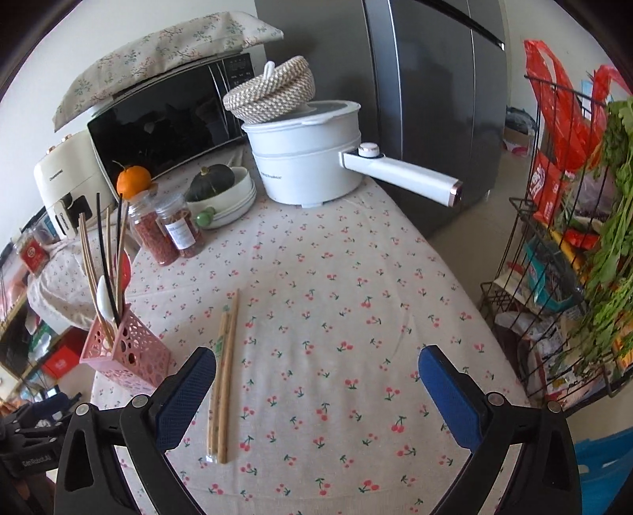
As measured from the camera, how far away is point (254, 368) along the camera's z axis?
0.26 m

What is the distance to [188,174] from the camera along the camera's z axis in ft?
1.81

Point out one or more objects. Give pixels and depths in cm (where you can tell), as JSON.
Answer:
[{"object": "white electric pot", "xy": [308, 158], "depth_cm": 37.7}, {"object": "wire rack", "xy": [573, 245]}, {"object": "holder", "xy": [126, 348], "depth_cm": 20.0}, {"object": "loose chopsticks", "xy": [223, 375], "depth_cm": 24.9}, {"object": "microwave", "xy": [165, 118], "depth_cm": 40.7}, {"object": "squash", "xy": [211, 181], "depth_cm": 42.0}]

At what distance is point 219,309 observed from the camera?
32.6cm

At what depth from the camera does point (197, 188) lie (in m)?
0.42

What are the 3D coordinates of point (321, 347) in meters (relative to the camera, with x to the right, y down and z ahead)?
(0.003, 0.077, 0.267)

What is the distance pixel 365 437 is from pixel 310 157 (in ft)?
1.32

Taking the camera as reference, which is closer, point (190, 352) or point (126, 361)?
point (126, 361)

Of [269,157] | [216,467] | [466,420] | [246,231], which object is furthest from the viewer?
[246,231]

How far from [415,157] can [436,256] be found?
0.32 meters

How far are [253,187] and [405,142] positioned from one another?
351 millimetres

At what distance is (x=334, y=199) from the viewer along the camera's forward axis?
0.47 m

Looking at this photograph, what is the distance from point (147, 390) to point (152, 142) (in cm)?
54.4

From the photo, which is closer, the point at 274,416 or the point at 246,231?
the point at 274,416

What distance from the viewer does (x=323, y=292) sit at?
321 millimetres

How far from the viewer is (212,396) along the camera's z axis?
0.768 feet

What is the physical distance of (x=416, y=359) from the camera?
235 mm

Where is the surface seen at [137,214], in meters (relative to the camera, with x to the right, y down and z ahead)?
(-0.312, -0.111, 0.325)
